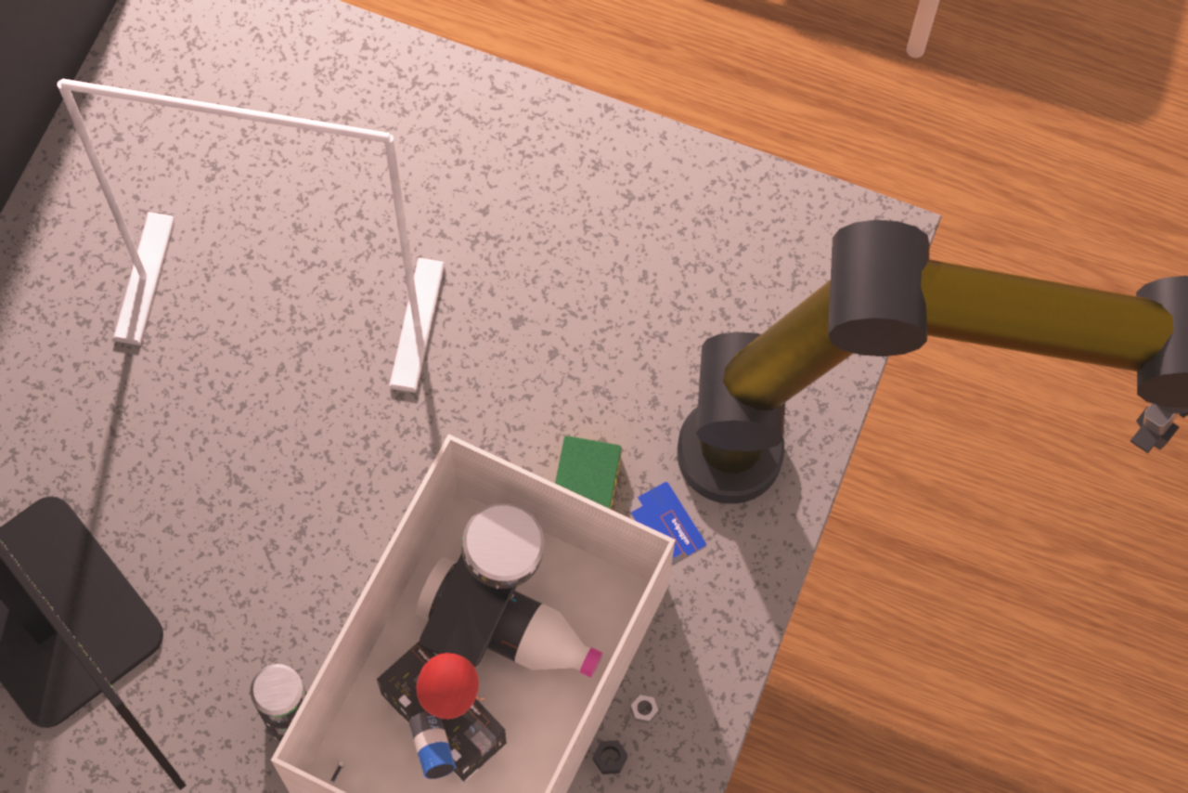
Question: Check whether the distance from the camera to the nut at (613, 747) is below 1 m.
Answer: no

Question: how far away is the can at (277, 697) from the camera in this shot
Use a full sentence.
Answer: The camera's distance to the can at (277, 697) comes out to 2.27 m.

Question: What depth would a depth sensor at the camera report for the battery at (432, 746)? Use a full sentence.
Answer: The distance from the camera to the battery at (432, 746) is 2.27 m.

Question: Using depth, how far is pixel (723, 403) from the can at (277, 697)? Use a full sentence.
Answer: Measured point to point, pixel (723, 403) and the can at (277, 697) are 0.54 m apart.

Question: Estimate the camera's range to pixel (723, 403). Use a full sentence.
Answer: The camera sees pixel (723, 403) at a depth of 2.28 m.

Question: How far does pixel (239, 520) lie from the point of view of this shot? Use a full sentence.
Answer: The distance between the lens and pixel (239, 520) is 2.47 m.

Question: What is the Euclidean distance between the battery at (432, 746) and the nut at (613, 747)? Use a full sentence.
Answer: The real-world distance between the battery at (432, 746) and the nut at (613, 747) is approximately 0.21 m.

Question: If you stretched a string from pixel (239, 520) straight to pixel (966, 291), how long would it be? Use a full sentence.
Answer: The direct distance between pixel (239, 520) and pixel (966, 291) works out to 0.88 m.

